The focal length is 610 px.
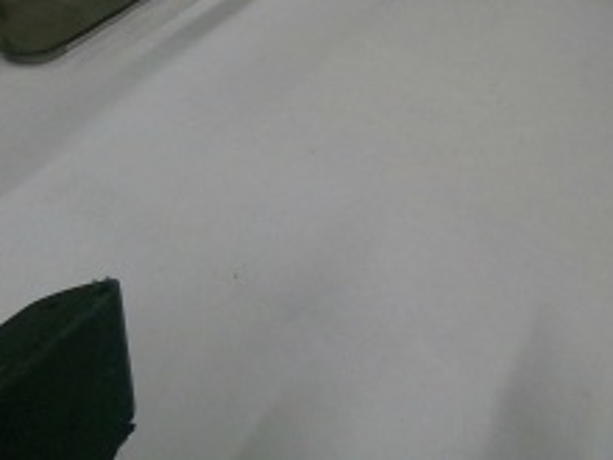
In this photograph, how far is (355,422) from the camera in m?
0.13

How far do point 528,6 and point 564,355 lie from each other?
168 mm

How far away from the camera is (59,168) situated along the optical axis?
0.17 m

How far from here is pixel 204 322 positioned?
0.465 feet

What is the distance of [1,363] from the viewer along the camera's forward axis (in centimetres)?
6.6

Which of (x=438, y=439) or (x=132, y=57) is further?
(x=132, y=57)

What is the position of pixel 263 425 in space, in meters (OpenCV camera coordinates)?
(-0.009, 0.041, 0.125)

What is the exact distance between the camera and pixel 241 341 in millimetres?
139

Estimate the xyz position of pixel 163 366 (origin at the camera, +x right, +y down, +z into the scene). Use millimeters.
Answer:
(-31, 30, 134)

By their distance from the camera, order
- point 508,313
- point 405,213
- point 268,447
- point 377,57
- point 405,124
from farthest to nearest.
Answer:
point 377,57, point 405,124, point 405,213, point 508,313, point 268,447

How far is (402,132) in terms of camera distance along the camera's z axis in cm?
19.0

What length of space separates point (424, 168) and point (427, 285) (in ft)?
0.14

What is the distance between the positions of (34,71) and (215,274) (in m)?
0.10

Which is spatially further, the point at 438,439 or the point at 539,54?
the point at 539,54

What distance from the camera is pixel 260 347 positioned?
5.42 inches

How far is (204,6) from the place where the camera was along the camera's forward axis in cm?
23.0

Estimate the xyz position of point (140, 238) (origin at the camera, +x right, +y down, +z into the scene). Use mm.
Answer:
(-41, 2, 157)

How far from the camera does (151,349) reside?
0.14 meters

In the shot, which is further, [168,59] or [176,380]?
[168,59]

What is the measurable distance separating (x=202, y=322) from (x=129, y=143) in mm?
65

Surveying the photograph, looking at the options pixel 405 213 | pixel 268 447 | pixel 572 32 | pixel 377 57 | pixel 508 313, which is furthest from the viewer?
pixel 572 32

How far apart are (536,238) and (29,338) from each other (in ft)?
0.44
